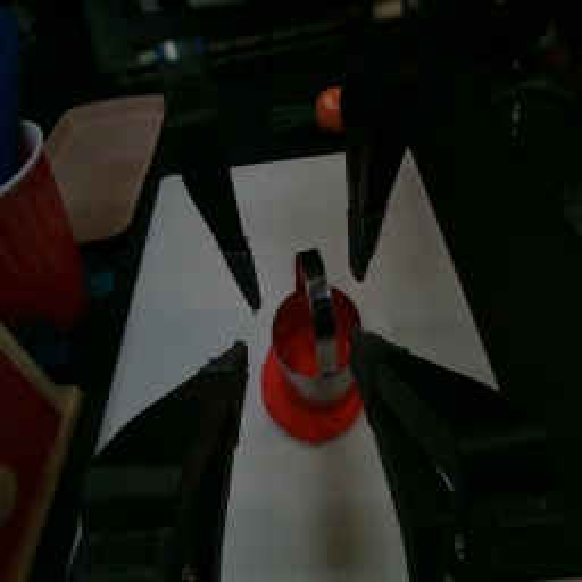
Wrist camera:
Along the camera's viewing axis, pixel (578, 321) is 24.1 cm out.
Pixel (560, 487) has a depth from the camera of 19.3 cm.
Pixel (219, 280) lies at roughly 29.7 cm from the camera.
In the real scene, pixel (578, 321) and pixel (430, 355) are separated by 10.4 cm, point to point.
